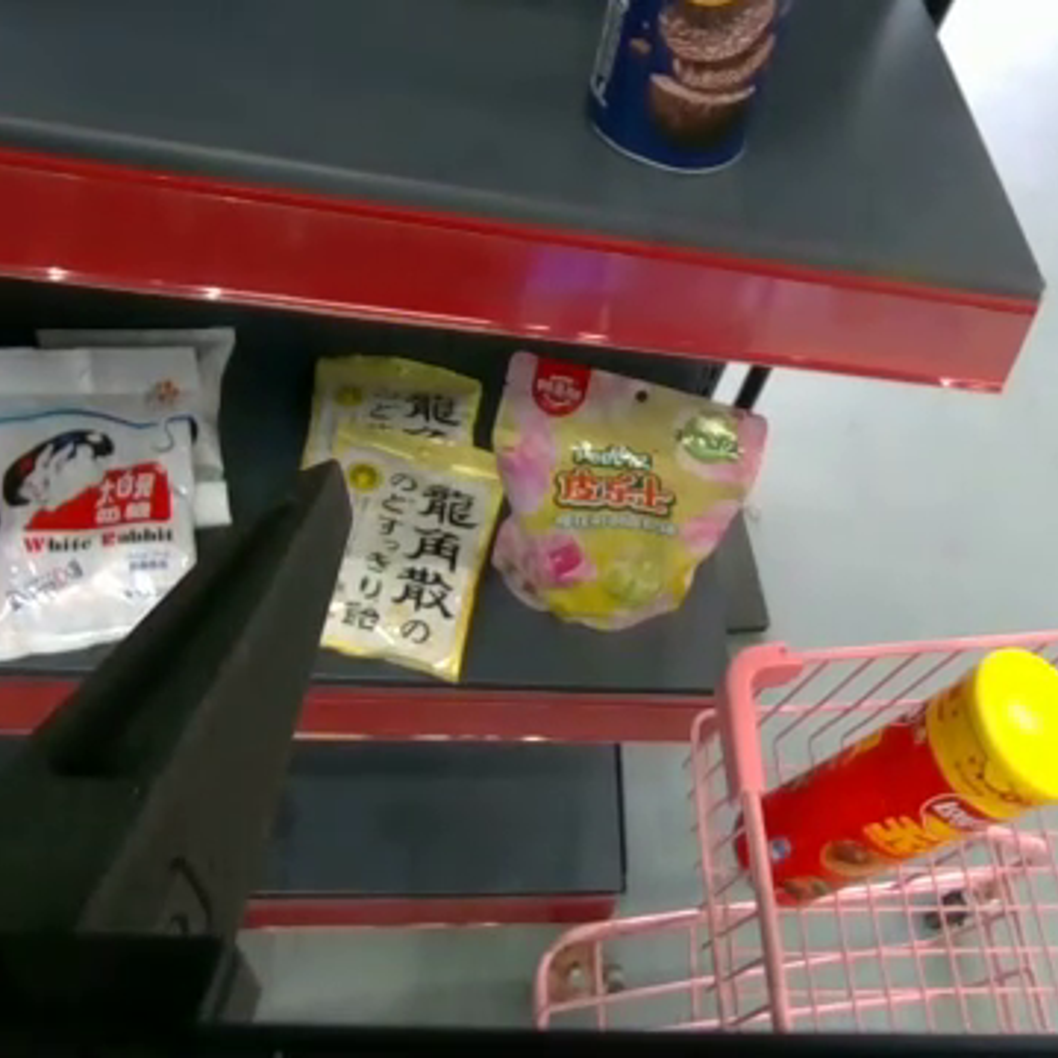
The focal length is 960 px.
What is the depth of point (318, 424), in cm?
75.1
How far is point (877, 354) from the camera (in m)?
0.404
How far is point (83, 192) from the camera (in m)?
0.314
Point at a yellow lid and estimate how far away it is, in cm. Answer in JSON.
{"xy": [1027, 700], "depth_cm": 42.0}
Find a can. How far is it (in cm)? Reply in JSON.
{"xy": [991, 753], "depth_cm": 40.7}
